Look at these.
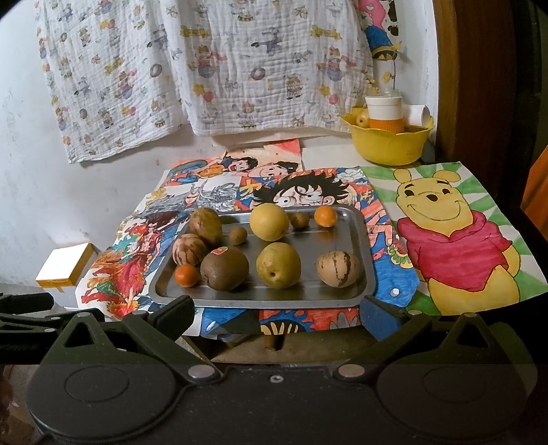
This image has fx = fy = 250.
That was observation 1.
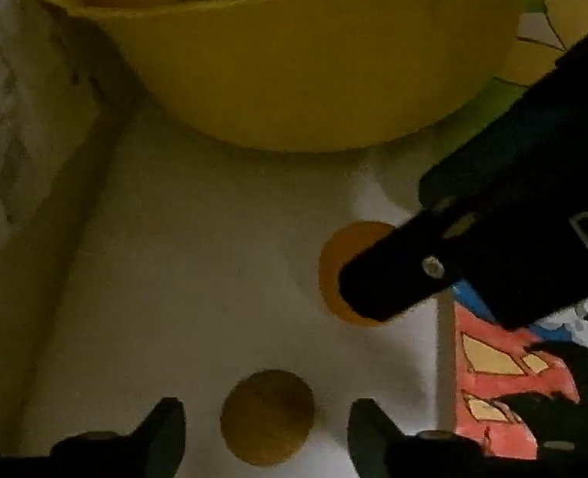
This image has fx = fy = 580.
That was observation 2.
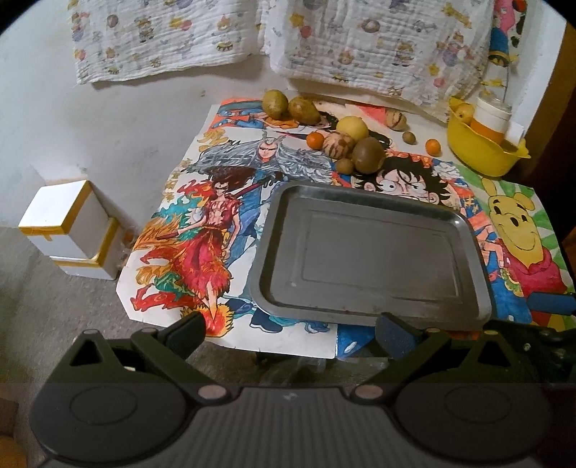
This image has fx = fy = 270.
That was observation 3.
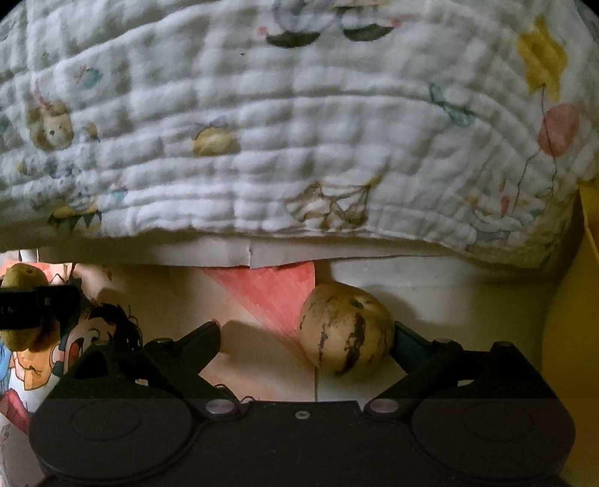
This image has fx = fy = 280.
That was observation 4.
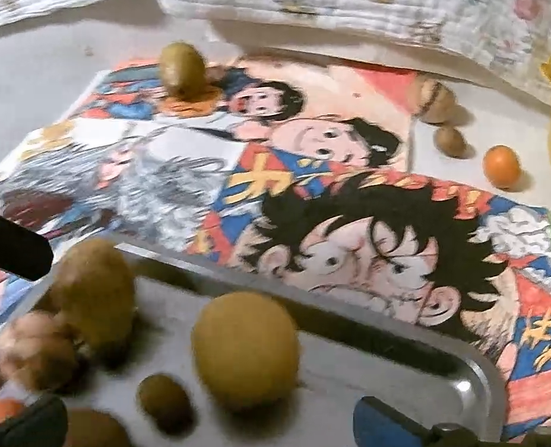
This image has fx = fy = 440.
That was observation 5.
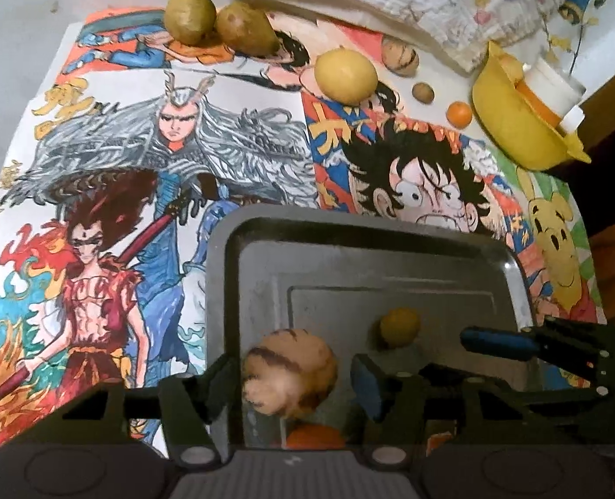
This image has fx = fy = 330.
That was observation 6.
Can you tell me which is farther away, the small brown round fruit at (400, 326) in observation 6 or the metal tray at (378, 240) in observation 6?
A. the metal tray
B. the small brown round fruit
A.
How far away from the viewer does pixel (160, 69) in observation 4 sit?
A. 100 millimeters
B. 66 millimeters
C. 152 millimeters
B.
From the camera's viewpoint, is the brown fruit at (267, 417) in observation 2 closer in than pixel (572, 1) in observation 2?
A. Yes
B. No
A.
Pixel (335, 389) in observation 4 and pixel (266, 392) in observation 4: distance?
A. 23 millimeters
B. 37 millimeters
B.
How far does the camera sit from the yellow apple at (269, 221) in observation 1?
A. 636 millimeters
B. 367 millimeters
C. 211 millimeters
B.
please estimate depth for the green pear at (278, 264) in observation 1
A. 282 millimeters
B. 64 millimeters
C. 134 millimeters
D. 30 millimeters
A.
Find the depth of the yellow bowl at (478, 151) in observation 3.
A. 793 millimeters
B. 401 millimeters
B.
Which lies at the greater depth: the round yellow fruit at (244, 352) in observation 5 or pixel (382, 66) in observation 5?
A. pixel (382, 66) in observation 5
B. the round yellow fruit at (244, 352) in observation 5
A.
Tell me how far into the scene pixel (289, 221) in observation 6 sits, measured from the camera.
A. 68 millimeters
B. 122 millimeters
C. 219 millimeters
C.
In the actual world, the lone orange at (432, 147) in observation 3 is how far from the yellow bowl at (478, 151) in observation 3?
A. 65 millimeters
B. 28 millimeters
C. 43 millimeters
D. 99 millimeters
D.
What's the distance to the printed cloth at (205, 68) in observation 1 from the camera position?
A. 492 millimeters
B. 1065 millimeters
A.
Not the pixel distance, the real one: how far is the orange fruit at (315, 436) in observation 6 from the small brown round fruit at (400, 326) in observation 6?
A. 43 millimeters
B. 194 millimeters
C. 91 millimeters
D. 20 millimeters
C.
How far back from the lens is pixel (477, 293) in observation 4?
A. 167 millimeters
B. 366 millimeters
A.
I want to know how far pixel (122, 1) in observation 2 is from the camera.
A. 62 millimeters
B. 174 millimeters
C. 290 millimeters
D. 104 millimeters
B.
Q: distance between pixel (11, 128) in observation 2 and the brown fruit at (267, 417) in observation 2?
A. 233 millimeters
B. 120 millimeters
B.
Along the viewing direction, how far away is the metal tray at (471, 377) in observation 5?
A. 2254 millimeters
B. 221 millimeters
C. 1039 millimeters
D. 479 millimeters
B.
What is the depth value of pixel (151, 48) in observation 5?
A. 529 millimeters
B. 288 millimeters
A.
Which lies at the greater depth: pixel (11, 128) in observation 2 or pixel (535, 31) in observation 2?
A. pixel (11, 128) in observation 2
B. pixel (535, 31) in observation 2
B.
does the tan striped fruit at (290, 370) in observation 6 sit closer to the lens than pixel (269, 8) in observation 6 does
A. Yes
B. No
A.
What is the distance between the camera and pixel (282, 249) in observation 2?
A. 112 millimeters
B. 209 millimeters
B.
